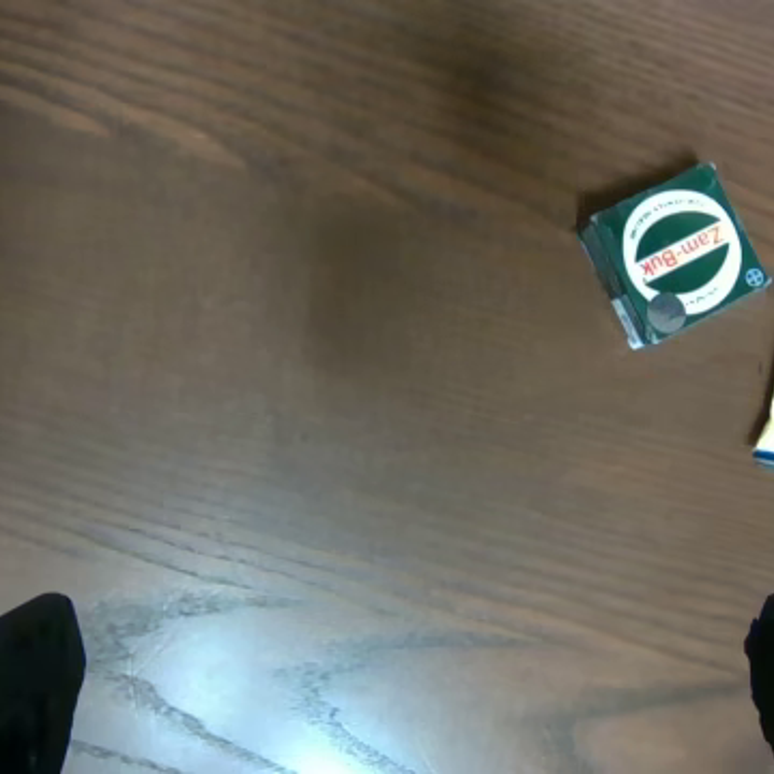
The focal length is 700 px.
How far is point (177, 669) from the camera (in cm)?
29.3
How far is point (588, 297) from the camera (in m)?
0.32
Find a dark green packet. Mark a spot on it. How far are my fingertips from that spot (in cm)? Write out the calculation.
Where the fingertips would meet: pixel (403, 635), depth ≈ 9.5 cm
Dark green packet: pixel (669, 248), depth ≈ 30.2 cm
Forward = object depth - fingertip depth = 30.2 - 9.5 = 20.7 cm
Right of the fingertips ≈ 11.3 cm
Down from the fingertips ≈ -9.4 cm
Distance = √(forward² + right² + down²) = √(20.7² + 11.3² + (-9.4)²) = 25.4 cm
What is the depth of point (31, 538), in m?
0.29
